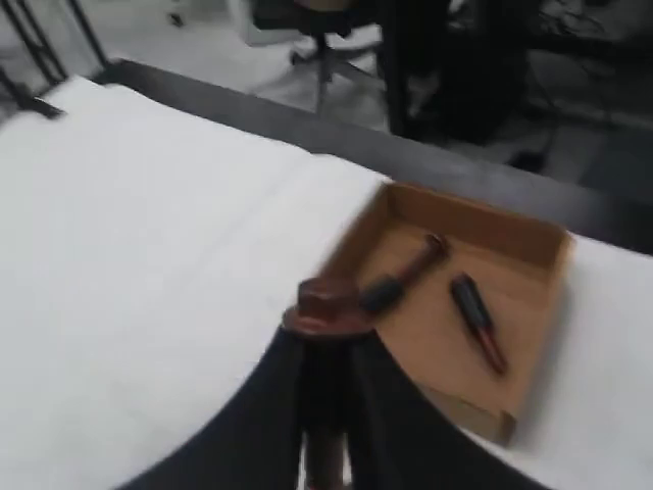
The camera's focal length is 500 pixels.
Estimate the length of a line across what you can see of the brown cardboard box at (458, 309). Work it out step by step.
Actual size ~ 15.6 cm
Opposite edges: (327, 264), (545, 340)
Apparent size = sqrt((545 - 327)**2 + (340 - 264)**2) = 231 px
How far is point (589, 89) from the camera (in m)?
1.766
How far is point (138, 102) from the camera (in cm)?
66.8
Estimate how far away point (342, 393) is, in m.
0.106
